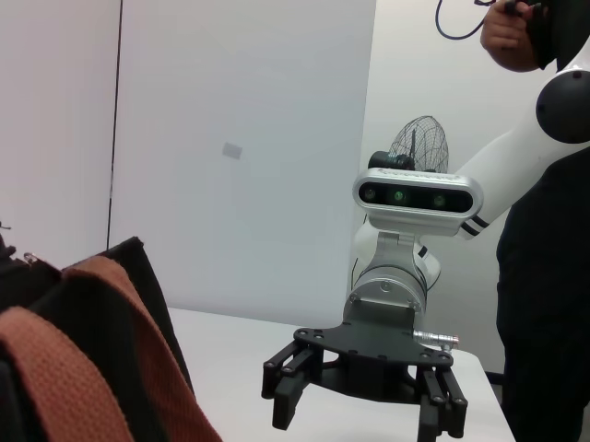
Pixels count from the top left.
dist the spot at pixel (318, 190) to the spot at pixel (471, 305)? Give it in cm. Around 198 cm.
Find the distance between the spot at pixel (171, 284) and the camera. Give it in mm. About 915 mm from the camera.
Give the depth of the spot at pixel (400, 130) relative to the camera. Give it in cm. Its depth is about 262 cm.
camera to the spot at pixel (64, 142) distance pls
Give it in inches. Around 31 in.
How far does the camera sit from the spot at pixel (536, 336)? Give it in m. Its depth is about 1.06 m.
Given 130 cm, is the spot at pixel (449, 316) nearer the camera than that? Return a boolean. False
